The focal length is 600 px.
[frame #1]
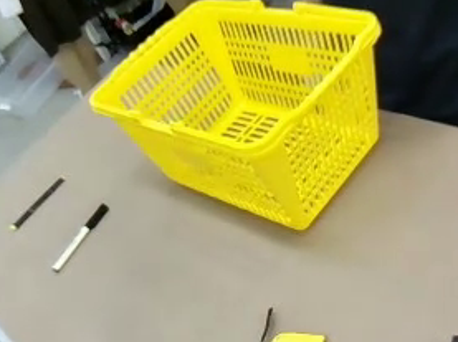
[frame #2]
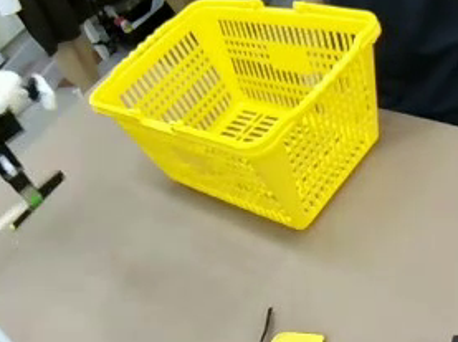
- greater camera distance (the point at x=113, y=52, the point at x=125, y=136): the point at x=113, y=52
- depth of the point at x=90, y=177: 105.3 cm
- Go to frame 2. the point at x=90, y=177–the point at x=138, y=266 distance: 27.4 cm
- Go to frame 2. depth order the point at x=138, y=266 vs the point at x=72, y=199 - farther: the point at x=72, y=199
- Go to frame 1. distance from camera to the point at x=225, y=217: 84.4 cm
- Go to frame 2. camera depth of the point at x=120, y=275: 84.3 cm
